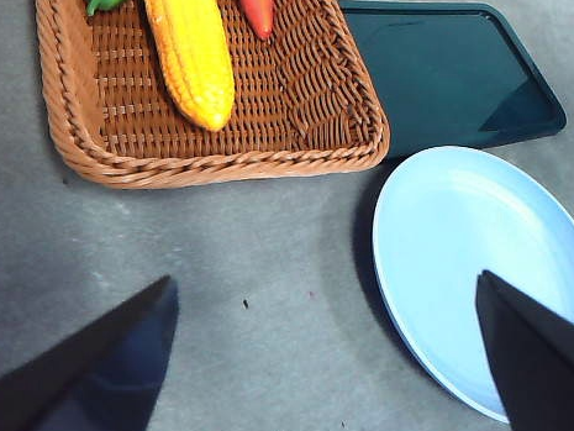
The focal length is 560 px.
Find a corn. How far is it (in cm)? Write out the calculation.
Location: (184, 14)
Opposite edges: (157, 48), (223, 31)
Size in pixels = sqrt((223 - 157)^2 + (48 - 31)^2) = 68 px
Physical size: about 4.2 cm
Distance = focal length * physical size / size in pixels = 560 * 4.2 / 68 = 34.6 cm
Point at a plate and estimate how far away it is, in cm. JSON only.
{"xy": [458, 214], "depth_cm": 43.3}
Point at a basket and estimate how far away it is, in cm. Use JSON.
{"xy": [307, 116], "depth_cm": 39.7}
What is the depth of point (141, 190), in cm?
33.8
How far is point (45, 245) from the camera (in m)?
0.30
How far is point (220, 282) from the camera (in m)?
0.33
